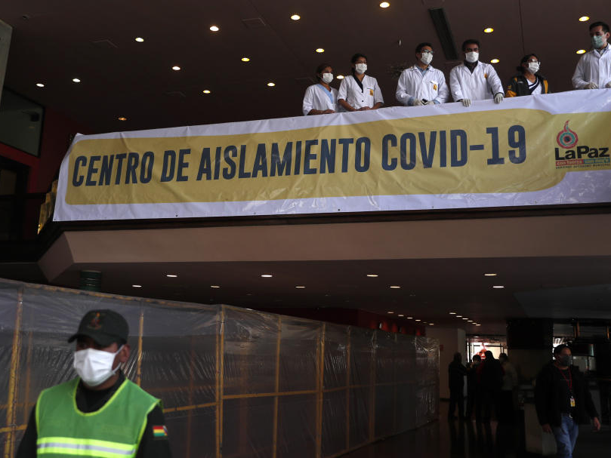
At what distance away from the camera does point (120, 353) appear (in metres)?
2.55

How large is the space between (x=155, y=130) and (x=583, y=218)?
5.43 meters

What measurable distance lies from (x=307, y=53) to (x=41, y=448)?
11051 millimetres

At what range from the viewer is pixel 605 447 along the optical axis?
1228 centimetres

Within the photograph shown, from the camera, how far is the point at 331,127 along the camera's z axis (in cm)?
763

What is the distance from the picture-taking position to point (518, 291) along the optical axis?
11.1 m

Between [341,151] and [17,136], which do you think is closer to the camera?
[341,151]

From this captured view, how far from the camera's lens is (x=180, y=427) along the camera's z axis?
6.15 meters

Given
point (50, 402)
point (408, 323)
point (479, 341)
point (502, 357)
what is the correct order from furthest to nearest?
point (479, 341), point (408, 323), point (502, 357), point (50, 402)

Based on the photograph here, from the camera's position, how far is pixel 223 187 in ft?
26.0

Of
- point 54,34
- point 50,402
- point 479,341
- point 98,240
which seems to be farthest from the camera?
point 479,341

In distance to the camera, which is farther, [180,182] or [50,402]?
[180,182]

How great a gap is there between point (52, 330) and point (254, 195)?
344cm

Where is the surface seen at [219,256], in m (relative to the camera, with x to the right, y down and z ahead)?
(-1.11, 0.35, 8.02)

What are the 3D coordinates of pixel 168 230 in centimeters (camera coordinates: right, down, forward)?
(-181, 2, 820)

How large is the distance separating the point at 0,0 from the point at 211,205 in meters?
5.94

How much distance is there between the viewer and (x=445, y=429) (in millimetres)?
15747

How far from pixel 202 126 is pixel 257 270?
2166 millimetres

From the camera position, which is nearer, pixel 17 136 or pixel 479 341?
pixel 17 136

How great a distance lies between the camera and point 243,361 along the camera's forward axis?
296 inches

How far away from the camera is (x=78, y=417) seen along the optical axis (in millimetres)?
2423

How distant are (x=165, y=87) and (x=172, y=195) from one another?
6933 mm

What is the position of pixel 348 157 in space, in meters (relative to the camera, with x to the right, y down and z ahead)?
(0.52, -0.87, 7.52)
